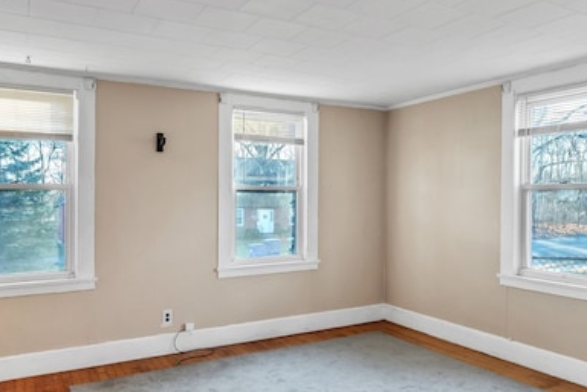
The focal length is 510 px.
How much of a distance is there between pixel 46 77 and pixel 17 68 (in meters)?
0.20

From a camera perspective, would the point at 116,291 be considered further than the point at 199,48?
Yes

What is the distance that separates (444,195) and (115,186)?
3032mm

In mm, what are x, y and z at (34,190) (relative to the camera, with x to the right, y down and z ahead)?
(-2035, -39, 4112)

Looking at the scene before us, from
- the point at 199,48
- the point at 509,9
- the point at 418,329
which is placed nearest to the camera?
the point at 509,9

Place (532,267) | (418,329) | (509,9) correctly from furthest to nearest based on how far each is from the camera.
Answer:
(418,329)
(532,267)
(509,9)

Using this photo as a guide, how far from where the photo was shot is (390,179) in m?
5.64

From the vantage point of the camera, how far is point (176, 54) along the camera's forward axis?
363 cm

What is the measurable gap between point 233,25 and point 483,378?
3082 mm

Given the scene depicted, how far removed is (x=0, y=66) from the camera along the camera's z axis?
394cm

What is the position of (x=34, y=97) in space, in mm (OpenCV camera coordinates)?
(-2026, -771, 4115)

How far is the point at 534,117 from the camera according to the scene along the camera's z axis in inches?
161

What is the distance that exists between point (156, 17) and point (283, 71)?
135 centimetres

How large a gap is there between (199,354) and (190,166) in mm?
1673

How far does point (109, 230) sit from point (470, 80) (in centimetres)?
333

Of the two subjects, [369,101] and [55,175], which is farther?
[369,101]

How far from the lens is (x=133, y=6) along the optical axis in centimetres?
274

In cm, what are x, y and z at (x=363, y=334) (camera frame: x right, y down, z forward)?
(71, 140, 506)

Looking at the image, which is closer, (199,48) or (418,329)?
(199,48)

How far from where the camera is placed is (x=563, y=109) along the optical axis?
3862 millimetres

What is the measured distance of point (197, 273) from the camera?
4668 millimetres

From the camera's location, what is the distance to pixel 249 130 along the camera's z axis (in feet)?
16.4

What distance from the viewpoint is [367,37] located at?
10.5 feet
